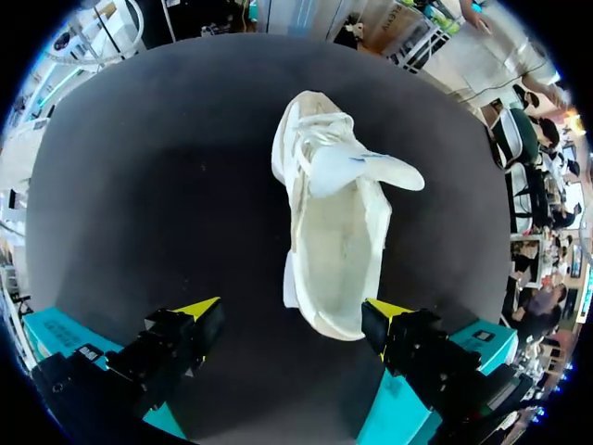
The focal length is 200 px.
please estimate depth for the surface at 338,120 Somewhere near 17.2 centimetres.
Figure out whether the surface at 155,319 or the surface at 307,133 is nearer the camera. The surface at 155,319, it seems.
Where along the depth axis is the surface at 266,199, counting from the camera? It's about 24.6 centimetres away.
distance camera the surface at 325,147 Roughly 13.2 centimetres.
How far off is the surface at 314,80 from whoever took this picture? Approximately 26.9 centimetres.
Estimate the true distance between the surface at 266,199 and the surface at 325,147. About 13.0 centimetres, straight-line.
What distance is the surface at 399,329 from the camera at? I'd say 6.2 centimetres.
